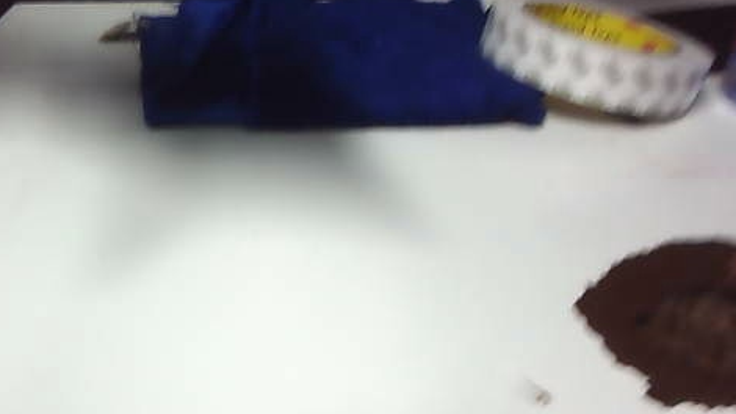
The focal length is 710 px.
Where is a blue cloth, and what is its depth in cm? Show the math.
Pixel: (257, 58)
Endpoints: (141, 58), (483, 58)
Span in pixels = 483 - 141 = 342 px
Actual span ~ 19.1 cm
Distance = focal length * actual span / span in pixels = 710 * 19.1 / 342 = 39.7 cm
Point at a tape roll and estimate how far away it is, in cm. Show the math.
Pixel: (595, 55)
Endpoints: (489, 19), (699, 92)
Span in pixels = sqrt((699 - 489)**2 + (92 - 19)**2) = 222 px
Actual span ~ 10.6 cm
Distance = focal length * actual span / span in pixels = 710 * 10.6 / 222 = 33.9 cm
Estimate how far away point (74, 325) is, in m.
0.236
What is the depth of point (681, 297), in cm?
24.5
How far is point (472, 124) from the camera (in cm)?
35.1
